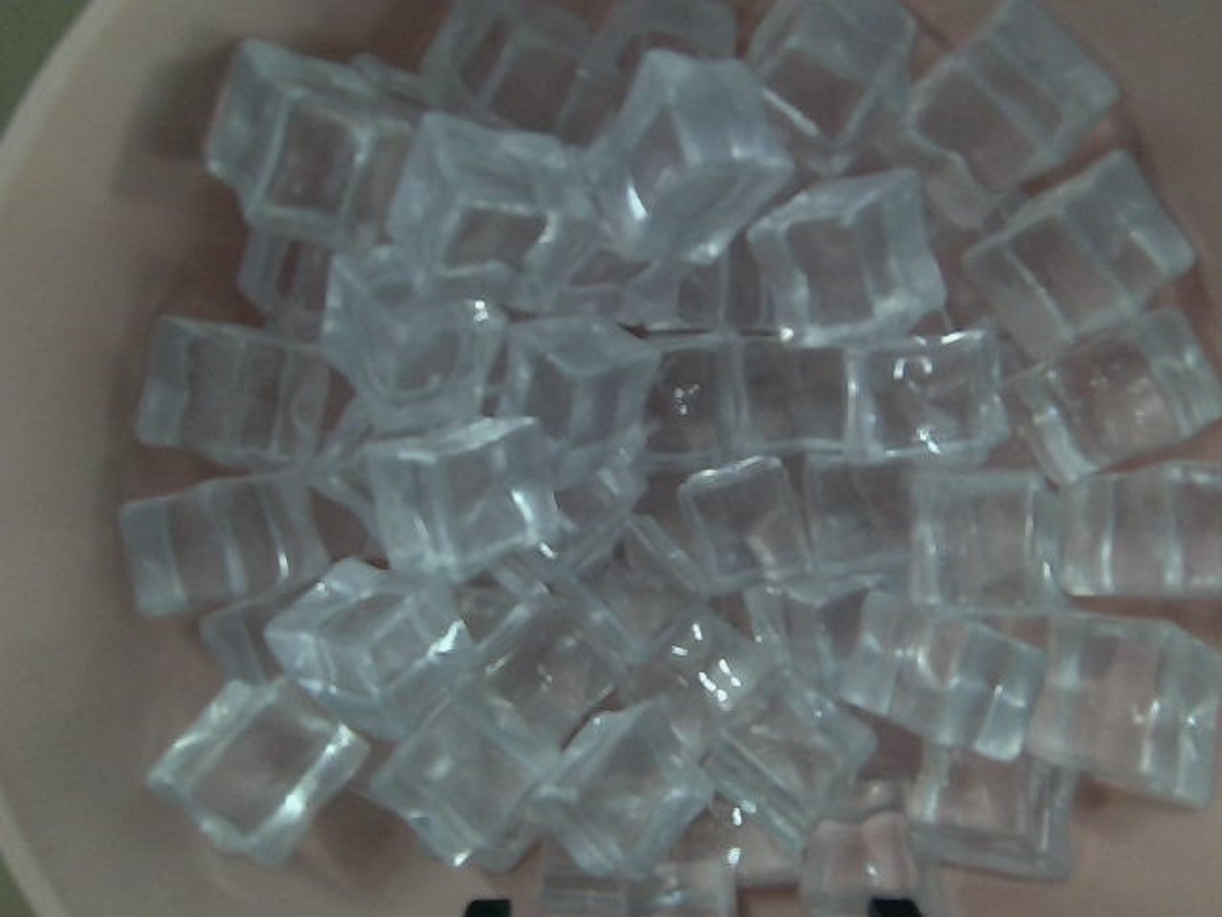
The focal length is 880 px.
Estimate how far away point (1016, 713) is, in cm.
14.0
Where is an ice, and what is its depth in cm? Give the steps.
Position in the image: (264, 759)
Edges: (197, 720), (316, 813)
Size in the image = √((316 − 197)² + (813 − 720)²) = 151 px
True size ≈ 2.4 cm
Depth = focal length × true size / size in the image = 880 × 2.4 / 151 = 14.0 cm
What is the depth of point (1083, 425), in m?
0.140
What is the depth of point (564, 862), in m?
0.157
